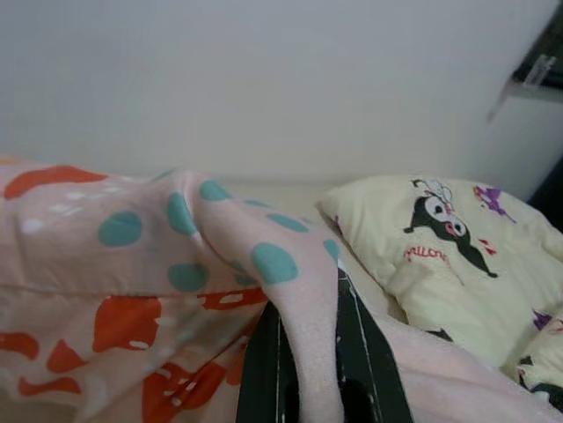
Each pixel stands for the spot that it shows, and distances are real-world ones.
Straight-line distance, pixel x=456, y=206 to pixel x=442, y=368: 84 centimeters.
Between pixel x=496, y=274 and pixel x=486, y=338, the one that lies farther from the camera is pixel x=496, y=274.
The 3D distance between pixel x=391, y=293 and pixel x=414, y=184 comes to 31 centimeters.
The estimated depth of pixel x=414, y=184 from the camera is 84 centimeters.
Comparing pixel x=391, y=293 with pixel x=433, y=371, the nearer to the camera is pixel x=433, y=371.
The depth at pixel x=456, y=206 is 87 centimeters.
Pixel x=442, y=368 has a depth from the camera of 12 centimeters.
